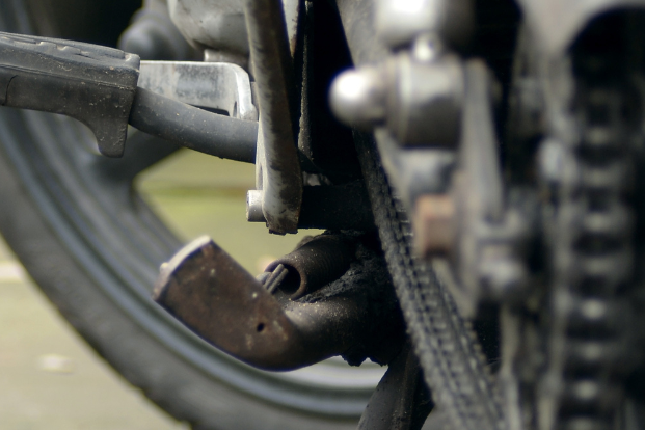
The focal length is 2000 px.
In this image, the depth of the black rubber cover is roughly 90.5 centimetres.
From the rusty metal bracket at pixel (289, 313) to the black rubber cover at pixel (20, 79) it is 16.2 centimetres.
